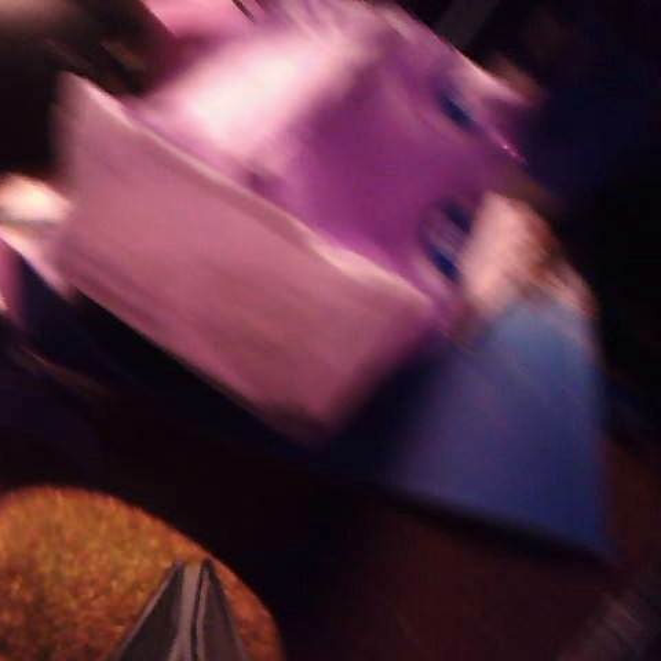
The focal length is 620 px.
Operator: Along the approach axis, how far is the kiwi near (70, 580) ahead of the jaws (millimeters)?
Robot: 11 millimeters
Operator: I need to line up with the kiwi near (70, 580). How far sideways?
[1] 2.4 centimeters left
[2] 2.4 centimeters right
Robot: 1
